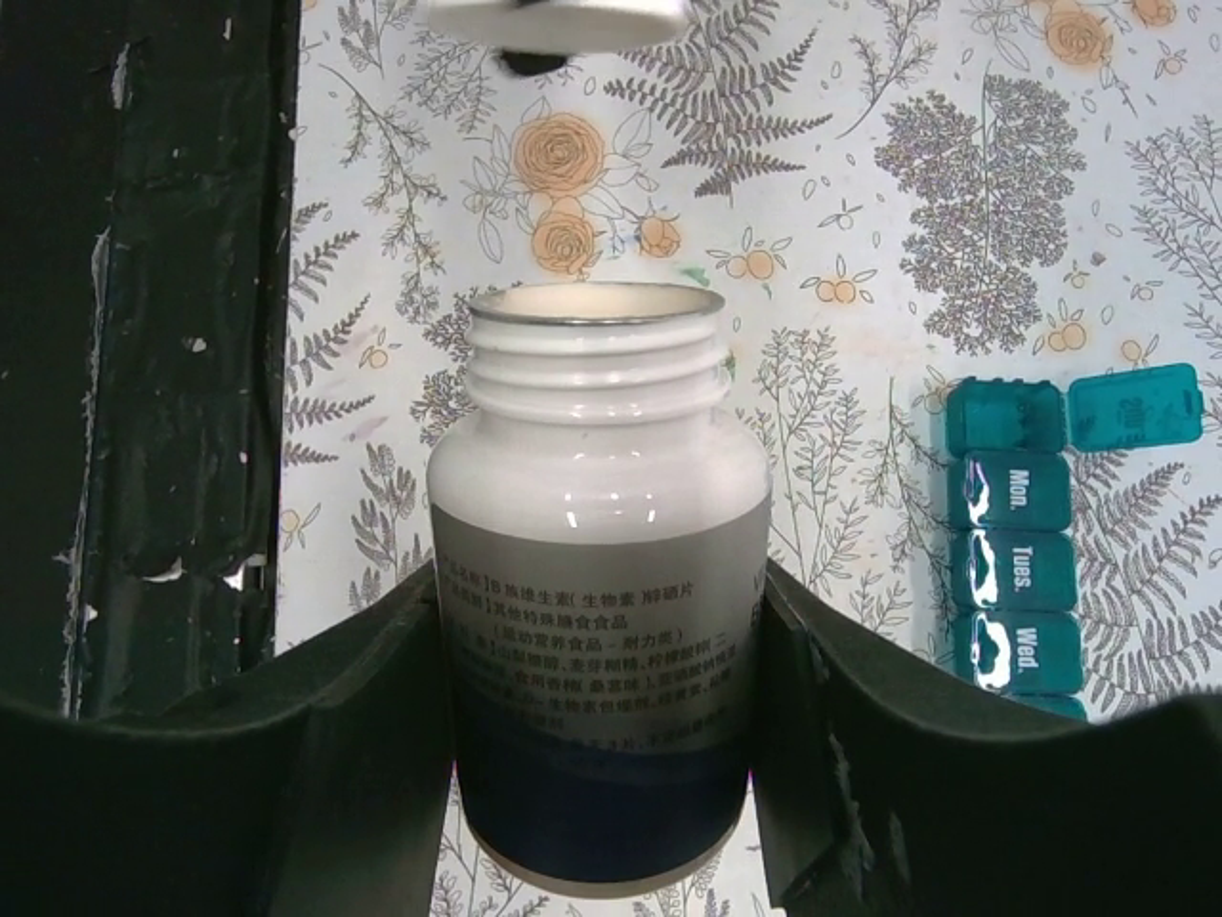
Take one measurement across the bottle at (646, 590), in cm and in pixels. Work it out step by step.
Real size ~ 4.5 cm
Edges: (440, 590), (760, 590)
Size in pixels = 760 - 440 = 320 px
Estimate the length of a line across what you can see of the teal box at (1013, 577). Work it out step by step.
Real size ~ 2.8 cm
Edges: (1013, 532), (1013, 610)
Size in pixels = 610 - 532 = 78 px
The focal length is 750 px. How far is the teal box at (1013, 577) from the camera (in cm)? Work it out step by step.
Depth = focal length * real size / size in pixels = 750 * 2.8 / 78 = 26.9 cm
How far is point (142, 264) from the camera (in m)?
0.31
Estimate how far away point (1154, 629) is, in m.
0.28
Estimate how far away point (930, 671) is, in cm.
8.6
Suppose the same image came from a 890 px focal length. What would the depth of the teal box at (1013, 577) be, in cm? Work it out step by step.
Depth = focal length * real size / size in pixels = 890 * 2.8 / 78 = 31.9 cm
